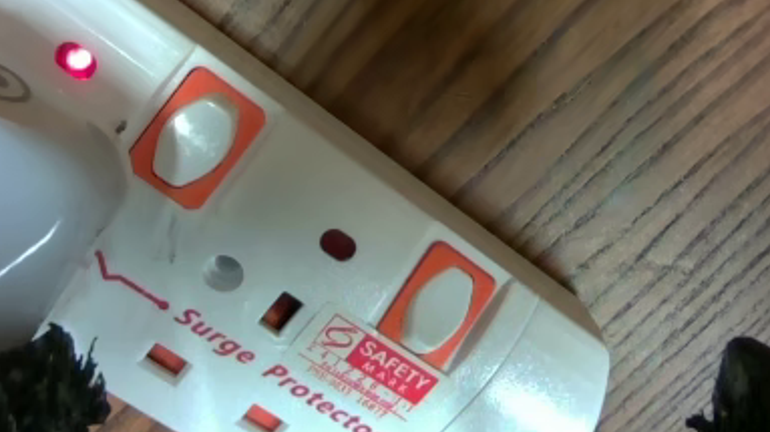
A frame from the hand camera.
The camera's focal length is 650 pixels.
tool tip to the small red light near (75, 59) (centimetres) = 7.4
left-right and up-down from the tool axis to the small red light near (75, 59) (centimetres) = left: 5.6; up: 3.6
